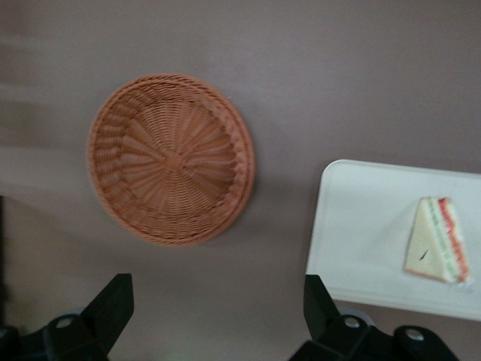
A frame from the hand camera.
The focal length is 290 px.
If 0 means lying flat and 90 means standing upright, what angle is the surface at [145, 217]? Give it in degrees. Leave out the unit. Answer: 47
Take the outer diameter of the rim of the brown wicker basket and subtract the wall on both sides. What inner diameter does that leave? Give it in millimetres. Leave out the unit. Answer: 273
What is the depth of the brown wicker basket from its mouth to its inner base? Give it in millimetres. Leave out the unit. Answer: 45
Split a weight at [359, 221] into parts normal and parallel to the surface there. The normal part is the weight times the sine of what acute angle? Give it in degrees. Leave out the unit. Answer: 89
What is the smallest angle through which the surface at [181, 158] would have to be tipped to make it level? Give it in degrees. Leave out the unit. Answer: 1
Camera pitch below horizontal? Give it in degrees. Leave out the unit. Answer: 78
